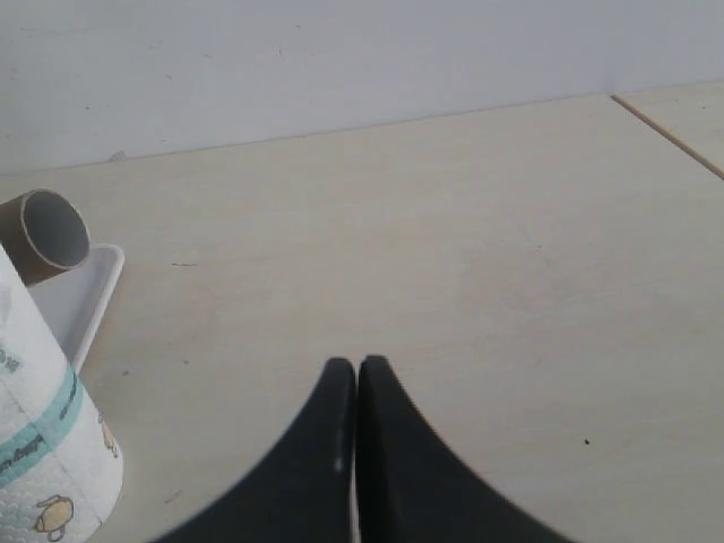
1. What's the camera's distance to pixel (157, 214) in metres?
Around 0.564 metres.
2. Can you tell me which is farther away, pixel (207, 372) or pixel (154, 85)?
Pixel (154, 85).
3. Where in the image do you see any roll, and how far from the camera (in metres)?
(46, 453), 0.256 metres
